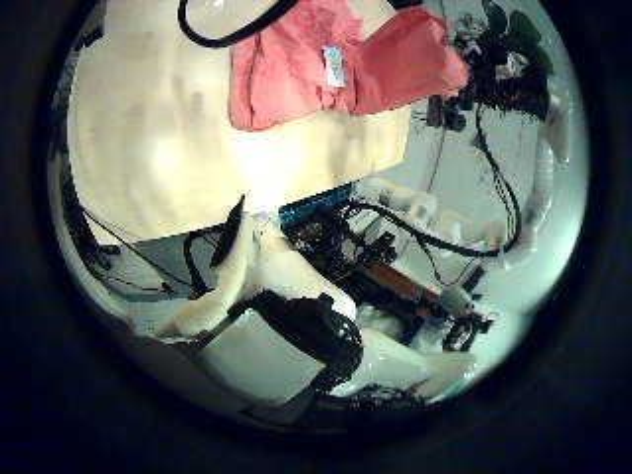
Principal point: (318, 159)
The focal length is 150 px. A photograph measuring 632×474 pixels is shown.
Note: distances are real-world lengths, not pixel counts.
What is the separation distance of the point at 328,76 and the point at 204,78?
227 millimetres

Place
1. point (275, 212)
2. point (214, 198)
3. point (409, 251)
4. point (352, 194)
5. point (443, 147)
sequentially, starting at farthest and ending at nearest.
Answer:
1. point (409, 251)
2. point (443, 147)
3. point (352, 194)
4. point (275, 212)
5. point (214, 198)

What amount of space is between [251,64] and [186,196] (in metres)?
0.259

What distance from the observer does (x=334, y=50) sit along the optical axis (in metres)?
0.269

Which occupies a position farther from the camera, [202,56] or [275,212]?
[275,212]

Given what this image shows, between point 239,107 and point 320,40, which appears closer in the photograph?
point 239,107

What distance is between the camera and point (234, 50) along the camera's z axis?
18.7 cm

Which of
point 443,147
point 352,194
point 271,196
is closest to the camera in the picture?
point 271,196

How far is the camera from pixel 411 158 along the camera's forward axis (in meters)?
1.151

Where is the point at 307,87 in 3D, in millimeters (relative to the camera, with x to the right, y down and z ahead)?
(-21, -134, 261)

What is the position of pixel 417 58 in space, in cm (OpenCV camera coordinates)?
(14.7, -15.1, 16.6)

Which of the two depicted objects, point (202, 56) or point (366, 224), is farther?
point (366, 224)

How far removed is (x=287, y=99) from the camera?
0.800ft

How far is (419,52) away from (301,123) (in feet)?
0.861

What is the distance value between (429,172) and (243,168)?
1323mm

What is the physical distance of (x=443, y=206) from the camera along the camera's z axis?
3.233ft

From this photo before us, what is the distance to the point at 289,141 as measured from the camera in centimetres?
32.1

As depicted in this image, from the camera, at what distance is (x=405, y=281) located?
3.680 ft

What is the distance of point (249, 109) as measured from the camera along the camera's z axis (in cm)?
21.9

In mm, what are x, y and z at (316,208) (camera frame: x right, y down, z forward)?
(-4, 169, 510)

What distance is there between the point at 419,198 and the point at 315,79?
1.550 feet

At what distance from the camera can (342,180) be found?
48.1cm

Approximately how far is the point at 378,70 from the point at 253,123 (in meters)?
0.245
